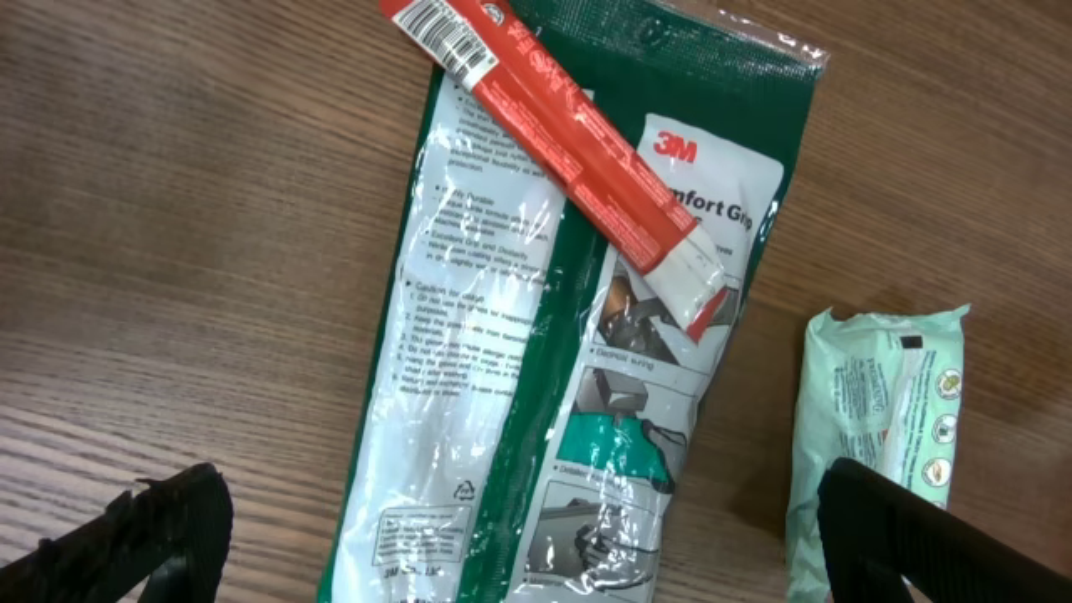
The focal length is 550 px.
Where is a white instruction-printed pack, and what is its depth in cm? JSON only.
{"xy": [541, 376], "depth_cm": 19.9}
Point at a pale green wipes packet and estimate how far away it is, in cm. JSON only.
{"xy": [883, 360], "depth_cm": 20.6}
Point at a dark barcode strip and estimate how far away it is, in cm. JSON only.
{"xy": [453, 42], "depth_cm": 16.9}
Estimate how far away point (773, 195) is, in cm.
20.6
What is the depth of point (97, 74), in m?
0.171
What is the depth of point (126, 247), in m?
0.180
